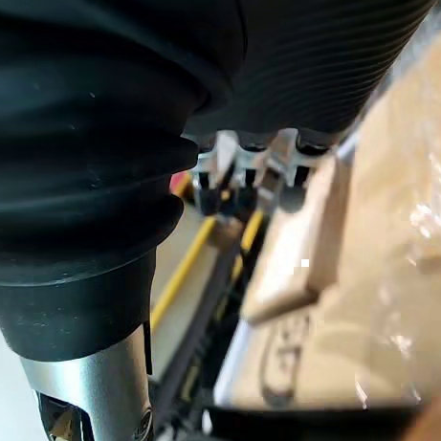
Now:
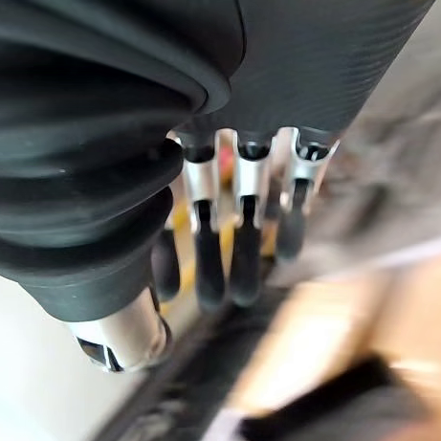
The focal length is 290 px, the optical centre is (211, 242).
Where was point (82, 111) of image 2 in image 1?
on the gripper
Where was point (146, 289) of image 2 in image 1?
on the gripper
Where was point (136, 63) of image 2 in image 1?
on the gripper
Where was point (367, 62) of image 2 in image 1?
on the gripper
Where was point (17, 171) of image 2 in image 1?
on the gripper
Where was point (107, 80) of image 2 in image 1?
on the gripper
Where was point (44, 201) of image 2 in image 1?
on the gripper
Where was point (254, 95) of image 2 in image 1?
on the gripper
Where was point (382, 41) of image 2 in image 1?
on the gripper
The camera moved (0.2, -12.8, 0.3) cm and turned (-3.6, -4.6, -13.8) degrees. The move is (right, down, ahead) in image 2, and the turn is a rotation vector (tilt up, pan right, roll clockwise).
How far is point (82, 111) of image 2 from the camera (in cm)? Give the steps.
Same point in image 1: it moves with the camera, so can't triangulate
Depth ≈ 4.3 cm
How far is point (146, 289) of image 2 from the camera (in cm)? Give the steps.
Same point in image 1: it moves with the camera, so can't triangulate
Depth ≈ 8.6 cm
